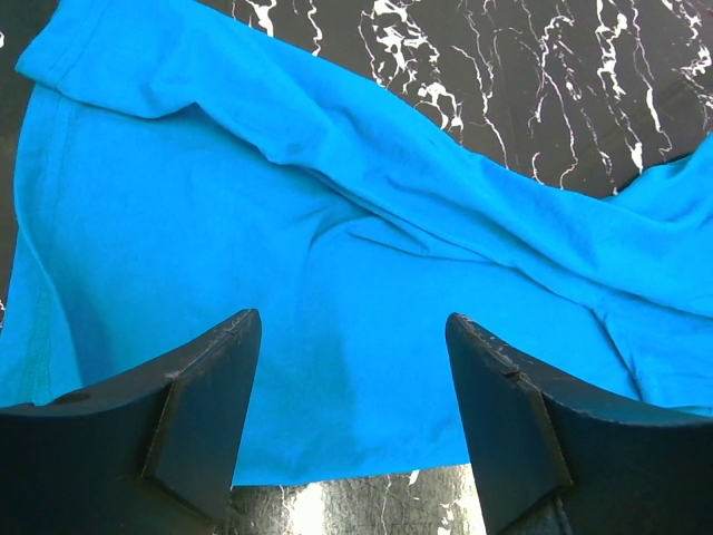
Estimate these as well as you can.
(1) Using depth, how far is point [447, 185] from point [557, 270]? Tell me briefly.
Solution: 9.5 cm
(2) point [557, 270] or point [638, 159] nearer to camera
Tell me briefly.
Solution: The nearer one is point [557, 270].
(3) i need the depth for point [192, 77]
Tell me briefly.
Solution: The depth is 26.0 cm.
(4) Is point [653, 386] set back farther from the camera than point [291, 479]? Answer yes or no.
Solution: Yes
(5) Measure the straight-line distance from point [456, 472] to point [653, 386]. Tell me briefly.
Solution: Around 15.4 cm.
(6) Kindly provide the distance between point [291, 479] and point [192, 77]. Tell me briefly.
Solution: Best guess: 23.5 cm.
